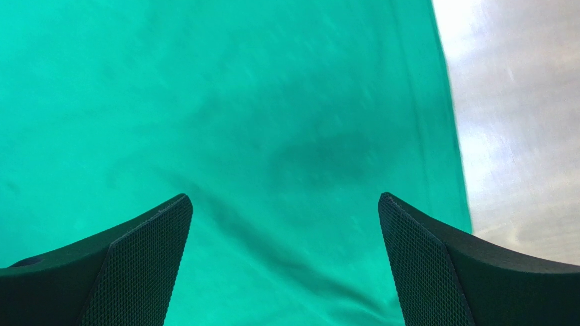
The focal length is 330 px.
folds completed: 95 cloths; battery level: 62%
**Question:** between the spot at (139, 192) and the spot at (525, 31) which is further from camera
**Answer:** The spot at (139, 192)

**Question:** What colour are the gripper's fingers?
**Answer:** Black

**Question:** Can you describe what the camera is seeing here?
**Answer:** A green, slightly teal cloth with soft wrinkles covers most of the view. Two dark, ridged gripper fingers reach in from the lower left and lower right. A pale, shiny surface with a wood-like look shows along the right side.

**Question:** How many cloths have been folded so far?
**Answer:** 95 cloths

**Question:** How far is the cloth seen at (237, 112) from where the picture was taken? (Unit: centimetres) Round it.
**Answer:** 23 centimeters

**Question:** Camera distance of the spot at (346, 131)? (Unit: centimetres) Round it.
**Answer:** 22 centimeters

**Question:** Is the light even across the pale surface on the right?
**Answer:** No, there's a bright glare near the top

